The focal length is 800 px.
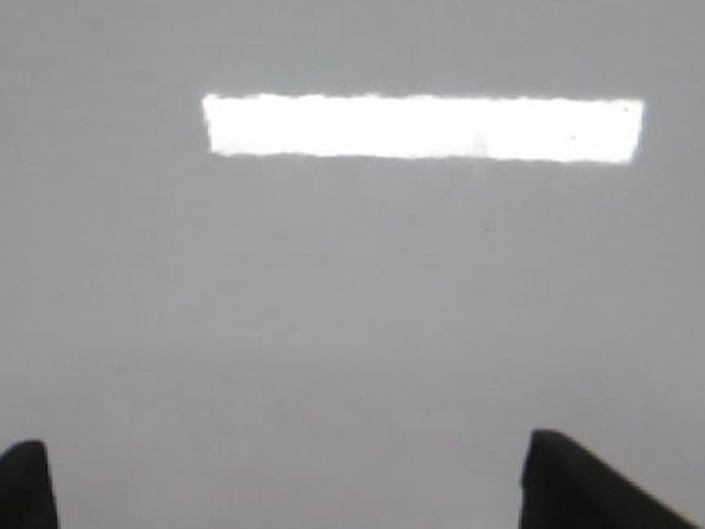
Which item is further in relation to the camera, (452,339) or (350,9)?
(350,9)

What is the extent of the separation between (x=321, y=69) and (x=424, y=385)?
0.489 feet

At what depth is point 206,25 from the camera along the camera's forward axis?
14.54 inches

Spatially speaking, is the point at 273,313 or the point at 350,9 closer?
the point at 273,313

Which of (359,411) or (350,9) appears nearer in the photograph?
(359,411)

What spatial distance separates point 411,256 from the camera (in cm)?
35.2

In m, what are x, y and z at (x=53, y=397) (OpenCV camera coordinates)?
(-0.129, 0.057, 0.337)

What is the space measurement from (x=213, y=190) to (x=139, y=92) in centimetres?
5.8

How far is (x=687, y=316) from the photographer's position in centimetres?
34.8

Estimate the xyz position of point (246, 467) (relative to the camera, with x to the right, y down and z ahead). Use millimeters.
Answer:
(-45, 85, 332)

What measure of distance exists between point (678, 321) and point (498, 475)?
0.326 ft

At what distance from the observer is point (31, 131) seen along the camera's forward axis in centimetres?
36.0

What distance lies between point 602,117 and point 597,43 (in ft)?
0.111

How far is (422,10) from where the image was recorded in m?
0.371

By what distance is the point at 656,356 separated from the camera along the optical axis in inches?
13.56

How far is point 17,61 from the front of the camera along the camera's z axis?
0.366m

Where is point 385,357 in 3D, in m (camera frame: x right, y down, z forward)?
(0.014, 0.040, 0.343)

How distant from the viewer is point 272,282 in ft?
1.144

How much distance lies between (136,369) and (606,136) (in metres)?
0.228

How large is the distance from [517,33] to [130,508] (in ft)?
0.877

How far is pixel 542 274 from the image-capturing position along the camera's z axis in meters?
0.351
